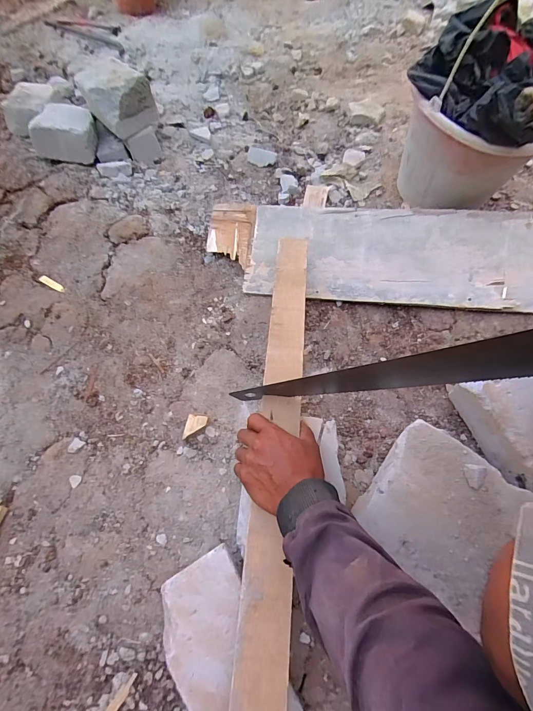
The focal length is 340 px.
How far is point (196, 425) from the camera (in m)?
0.554
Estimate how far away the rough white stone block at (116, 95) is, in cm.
85.2
